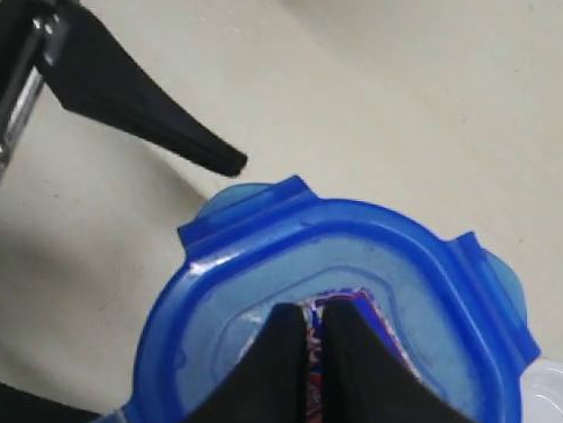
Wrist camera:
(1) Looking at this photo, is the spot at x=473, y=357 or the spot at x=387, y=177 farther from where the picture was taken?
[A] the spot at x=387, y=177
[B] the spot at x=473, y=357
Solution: A
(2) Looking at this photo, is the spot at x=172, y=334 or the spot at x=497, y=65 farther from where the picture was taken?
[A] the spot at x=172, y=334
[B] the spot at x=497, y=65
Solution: B
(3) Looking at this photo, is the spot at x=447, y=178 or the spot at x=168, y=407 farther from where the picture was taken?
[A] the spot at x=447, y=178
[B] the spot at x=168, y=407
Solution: A
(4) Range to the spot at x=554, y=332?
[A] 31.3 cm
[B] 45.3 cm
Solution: A
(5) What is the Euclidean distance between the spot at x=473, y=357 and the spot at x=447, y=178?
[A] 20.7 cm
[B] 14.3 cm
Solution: A
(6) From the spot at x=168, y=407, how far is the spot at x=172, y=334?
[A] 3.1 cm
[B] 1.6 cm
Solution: B
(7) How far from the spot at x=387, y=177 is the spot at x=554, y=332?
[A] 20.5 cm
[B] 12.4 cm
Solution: B
